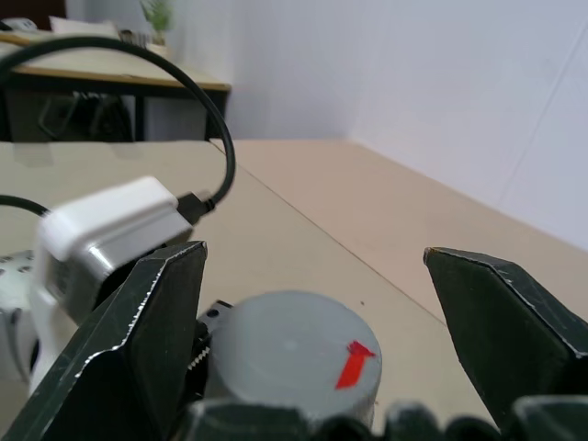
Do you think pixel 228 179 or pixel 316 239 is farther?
pixel 316 239

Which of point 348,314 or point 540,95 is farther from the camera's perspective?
point 540,95

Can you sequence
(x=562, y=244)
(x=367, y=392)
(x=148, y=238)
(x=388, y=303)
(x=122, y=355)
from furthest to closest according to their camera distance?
(x=562, y=244) > (x=388, y=303) > (x=148, y=238) > (x=367, y=392) > (x=122, y=355)

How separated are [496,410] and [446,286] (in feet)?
0.10

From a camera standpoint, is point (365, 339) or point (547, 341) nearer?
point (547, 341)

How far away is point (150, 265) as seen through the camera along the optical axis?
0.07 m

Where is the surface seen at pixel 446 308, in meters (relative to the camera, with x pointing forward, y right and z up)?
(0.093, 0.040, -0.022)

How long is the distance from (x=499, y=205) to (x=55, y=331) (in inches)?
27.71

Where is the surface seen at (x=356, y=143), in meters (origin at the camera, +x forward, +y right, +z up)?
(0.884, 0.163, 0.189)

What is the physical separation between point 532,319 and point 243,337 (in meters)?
0.07

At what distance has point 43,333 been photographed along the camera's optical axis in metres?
0.12

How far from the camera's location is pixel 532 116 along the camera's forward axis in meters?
0.59

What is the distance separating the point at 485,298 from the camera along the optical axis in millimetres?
76

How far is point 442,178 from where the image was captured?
73.0 centimetres

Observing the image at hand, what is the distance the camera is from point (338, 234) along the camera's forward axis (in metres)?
0.46

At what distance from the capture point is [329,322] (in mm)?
104

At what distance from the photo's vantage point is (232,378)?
0.09 meters

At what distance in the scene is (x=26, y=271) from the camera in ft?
0.55

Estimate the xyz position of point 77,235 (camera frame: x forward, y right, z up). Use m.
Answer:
(0.107, -0.063, -0.004)

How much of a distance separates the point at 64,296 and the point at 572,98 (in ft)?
2.31

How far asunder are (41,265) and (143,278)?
6.7 cm

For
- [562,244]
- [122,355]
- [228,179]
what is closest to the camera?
[122,355]

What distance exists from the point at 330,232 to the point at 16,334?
13.96 inches
